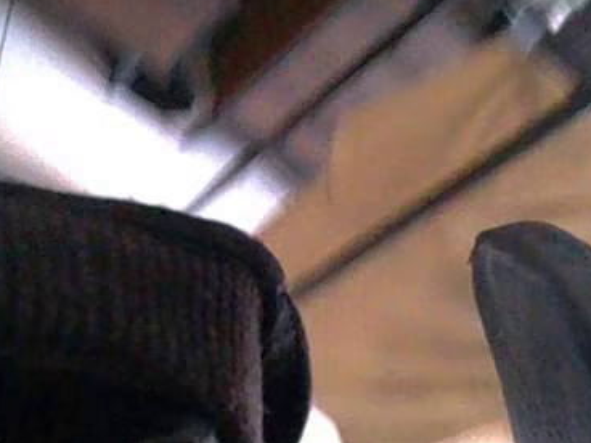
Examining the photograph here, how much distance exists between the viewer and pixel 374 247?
805 mm

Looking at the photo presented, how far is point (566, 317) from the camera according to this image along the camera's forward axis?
7.2 centimetres

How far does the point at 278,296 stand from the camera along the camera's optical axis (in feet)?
0.264

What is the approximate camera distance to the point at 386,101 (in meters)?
0.797

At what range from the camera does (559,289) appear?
7.4 centimetres

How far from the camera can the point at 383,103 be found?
2.617 ft

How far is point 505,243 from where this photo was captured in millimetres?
87

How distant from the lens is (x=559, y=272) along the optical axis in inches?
2.98

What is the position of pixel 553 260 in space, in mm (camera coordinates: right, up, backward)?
(30, -5, -78)

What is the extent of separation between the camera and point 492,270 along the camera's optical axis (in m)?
0.090

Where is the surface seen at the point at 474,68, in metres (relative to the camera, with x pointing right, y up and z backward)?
(0.207, 0.178, -0.764)
